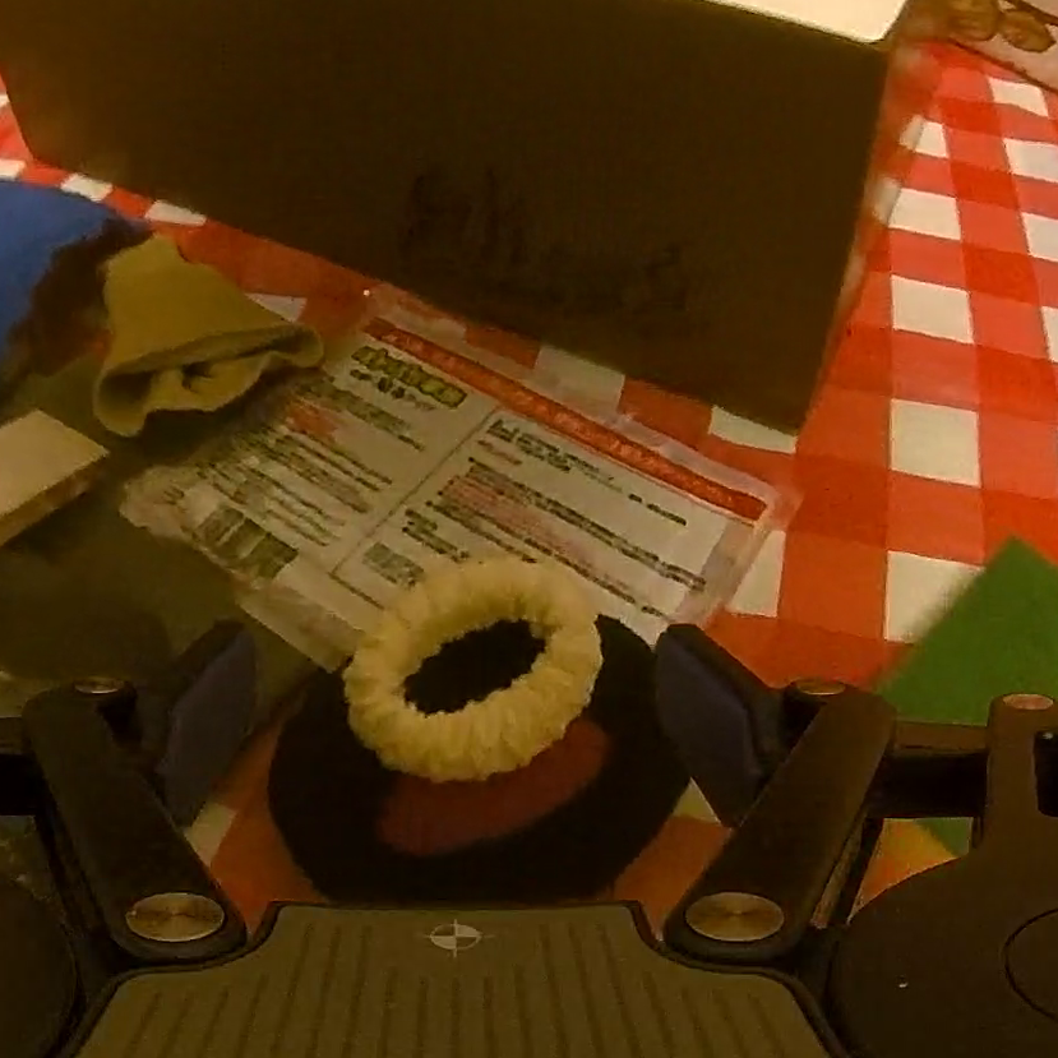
What's the camera's distance to the cream scrunchie, in inches? Answer in a sentence.
=> The cream scrunchie sits 6.9 inches from the camera.
Not the length, the width: how wide is the cream scrunchie, in inches? Answer in a sentence.
=> Width-wise, the cream scrunchie comes in at 2.0 inches.
Say which is more distant from the camera: the green sponge or the brown box. Answer in a sentence.
=> Of the green sponge and the brown box, the one sitting further away is the brown box.
